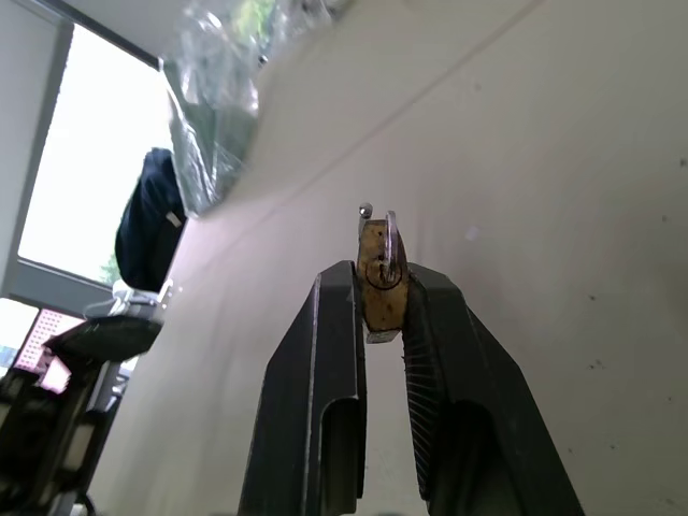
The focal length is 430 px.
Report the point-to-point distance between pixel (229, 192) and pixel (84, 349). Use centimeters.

30.1

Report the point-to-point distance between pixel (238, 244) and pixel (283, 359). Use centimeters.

32.2

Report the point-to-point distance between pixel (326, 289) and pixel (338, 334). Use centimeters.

1.4

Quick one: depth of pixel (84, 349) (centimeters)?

17.8

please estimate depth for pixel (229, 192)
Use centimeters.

45.9

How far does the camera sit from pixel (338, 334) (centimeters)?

6.8

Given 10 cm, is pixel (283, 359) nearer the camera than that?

yes

